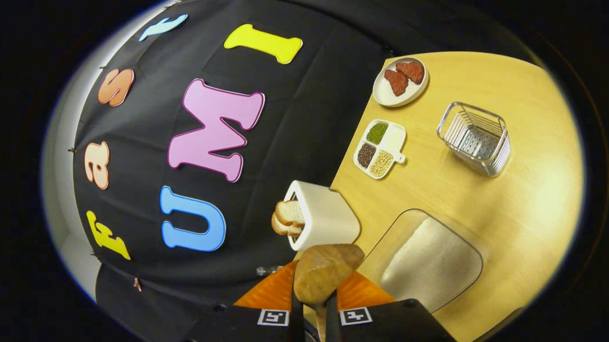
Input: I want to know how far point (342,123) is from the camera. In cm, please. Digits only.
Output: 68.7
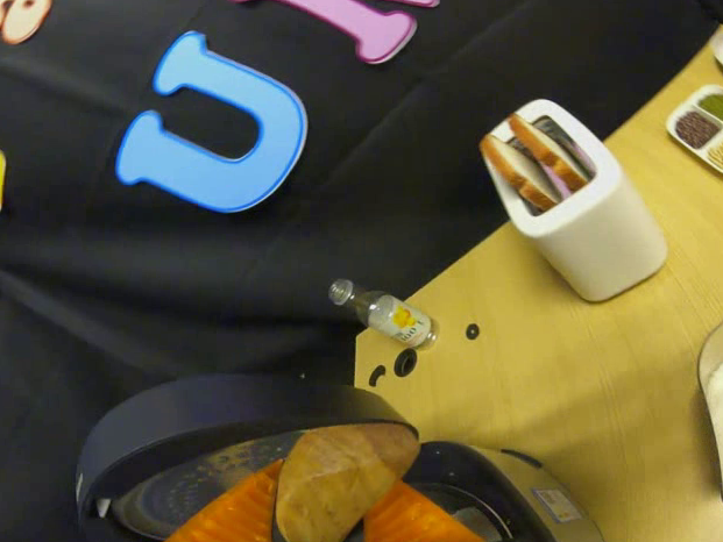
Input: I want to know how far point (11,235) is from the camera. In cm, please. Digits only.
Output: 51.4
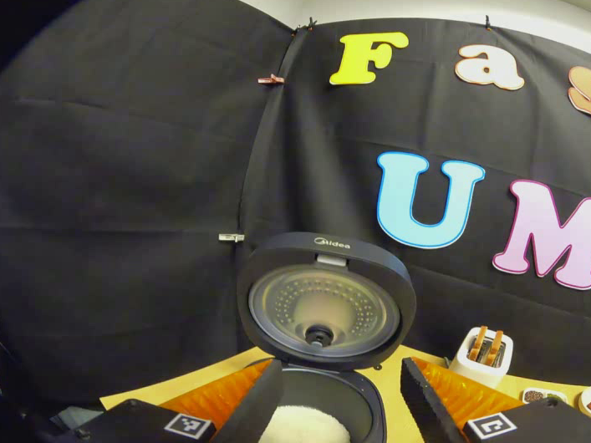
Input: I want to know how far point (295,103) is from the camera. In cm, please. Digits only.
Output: 98.1
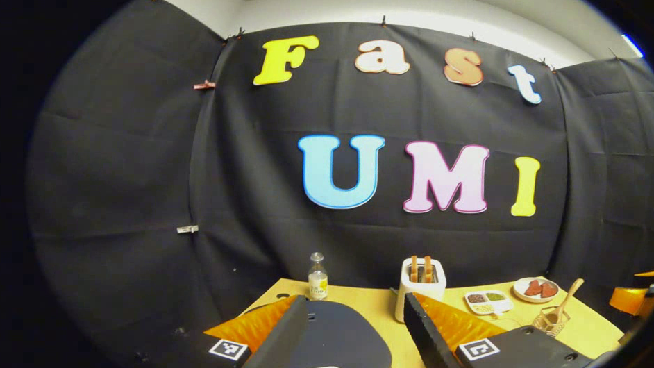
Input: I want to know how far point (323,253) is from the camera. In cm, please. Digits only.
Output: 80.3
